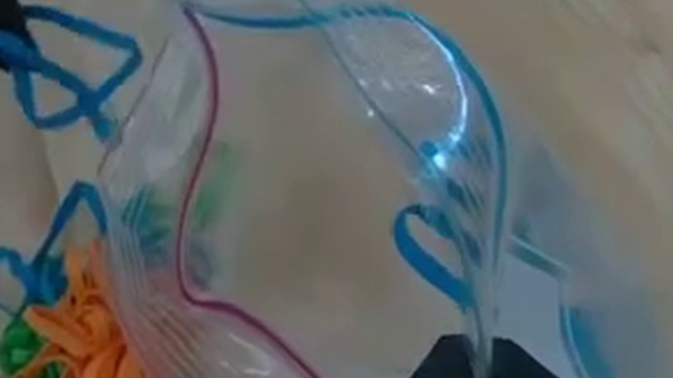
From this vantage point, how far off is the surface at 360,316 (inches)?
Depth: 13.0in.

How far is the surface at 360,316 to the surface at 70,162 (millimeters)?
Approximately 207mm.

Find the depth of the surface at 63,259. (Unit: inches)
Depth: 15.3in.

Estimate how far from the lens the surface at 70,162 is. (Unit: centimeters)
44.0cm, roughly.

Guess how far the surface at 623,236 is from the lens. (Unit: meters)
Roughly 0.288m.

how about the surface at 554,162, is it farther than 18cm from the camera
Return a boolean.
True

